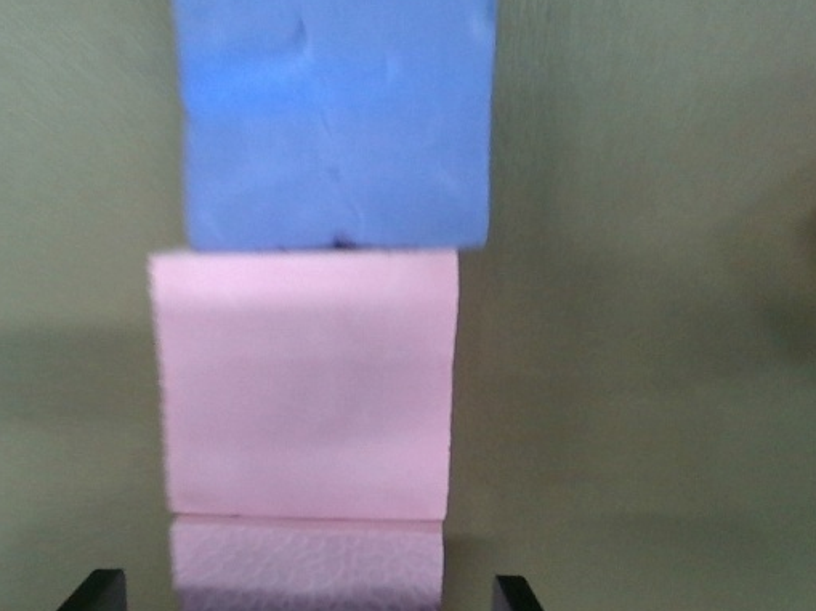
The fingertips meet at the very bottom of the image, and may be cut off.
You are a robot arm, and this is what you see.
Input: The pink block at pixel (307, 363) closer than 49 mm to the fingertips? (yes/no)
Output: No.
